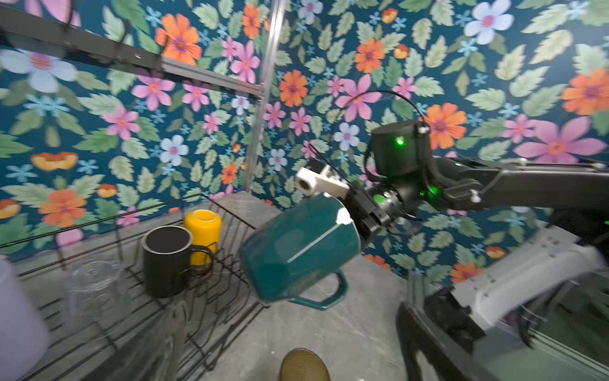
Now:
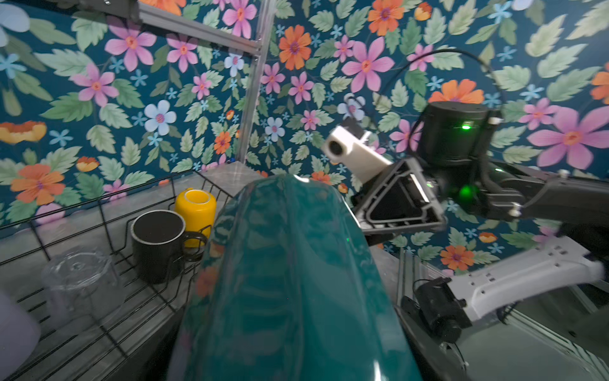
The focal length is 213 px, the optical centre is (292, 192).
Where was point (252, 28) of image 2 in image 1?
[255, 75]
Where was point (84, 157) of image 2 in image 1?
[105, 184]
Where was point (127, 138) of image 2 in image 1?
[144, 168]
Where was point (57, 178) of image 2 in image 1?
[79, 203]
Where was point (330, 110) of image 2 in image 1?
[327, 139]
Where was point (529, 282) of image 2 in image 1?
[531, 280]
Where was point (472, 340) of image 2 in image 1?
[495, 362]
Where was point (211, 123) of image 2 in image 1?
[219, 155]
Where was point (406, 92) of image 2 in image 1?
[394, 118]
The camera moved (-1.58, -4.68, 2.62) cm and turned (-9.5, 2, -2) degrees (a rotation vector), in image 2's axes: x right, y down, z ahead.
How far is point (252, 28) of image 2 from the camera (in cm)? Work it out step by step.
Same point in image 1: (255, 75)
Lens distortion: small, but non-square pixels can throw off triangulation
Estimated depth: about 68.9 cm
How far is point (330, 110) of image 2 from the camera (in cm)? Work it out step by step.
Same point in image 1: (327, 139)
Lens distortion: small
Corrected for the turn = (327, 139) rotated by (9.5, -2, 2) degrees = (324, 101)
Parallax in y = 101 - 110 = -9 px, too small to triangulate
Estimated depth: about 72.1 cm
